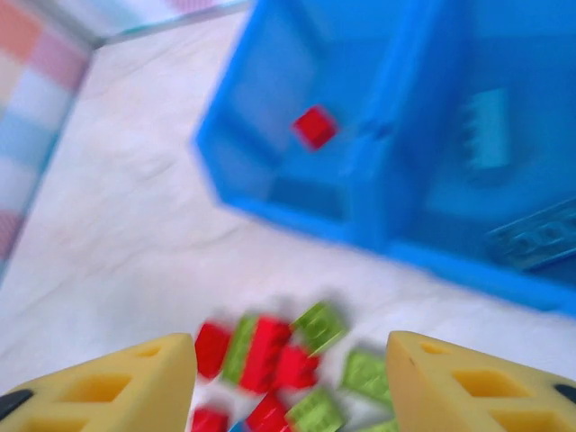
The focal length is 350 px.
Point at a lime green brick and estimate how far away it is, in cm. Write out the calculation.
Position in the image: (320, 326)
Endpoints: (307, 310), (333, 344)
Size in the image = √((333 - 307)² + (344 - 310)²) = 43 px
Physical size ≈ 3.3 cm
Distance = focal length · physical size / size in the image = 350 · 3.3 / 43 = 26.9 cm
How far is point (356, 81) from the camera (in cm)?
36.6
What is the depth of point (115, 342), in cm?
42.4
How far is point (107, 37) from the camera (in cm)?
69.3
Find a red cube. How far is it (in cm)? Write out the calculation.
Position in the image: (315, 126)
Endpoints: (302, 139), (329, 115)
Size in the image = √((329 - 302)² + (139 - 115)²) = 36 px
Physical size ≈ 3.5 cm
Distance = focal length · physical size / size in the image = 350 · 3.5 / 36 = 34.0 cm
